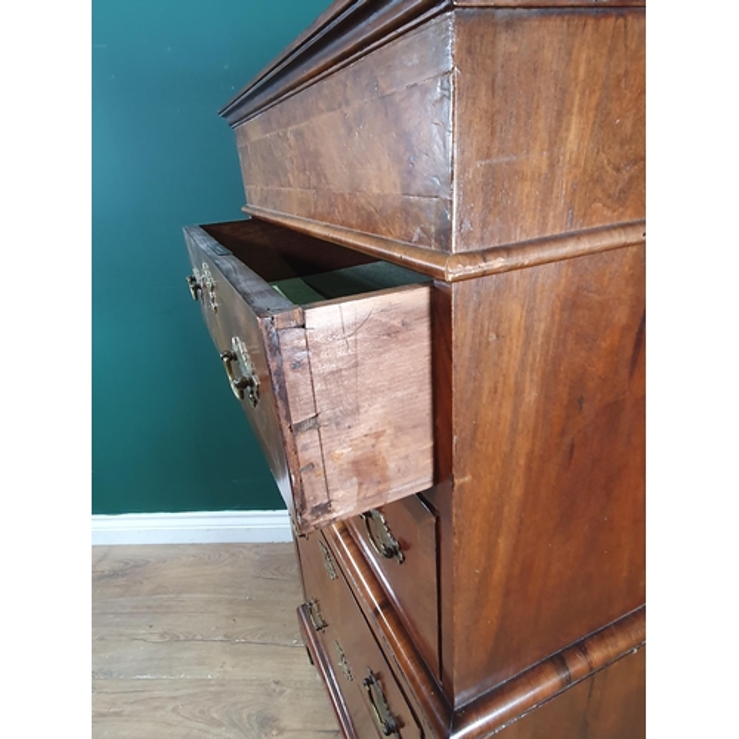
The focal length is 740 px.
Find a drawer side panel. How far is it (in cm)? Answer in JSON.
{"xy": [371, 399], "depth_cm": 77.2}
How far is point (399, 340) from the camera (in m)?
0.766
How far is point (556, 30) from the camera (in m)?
0.702
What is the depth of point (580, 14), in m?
0.705
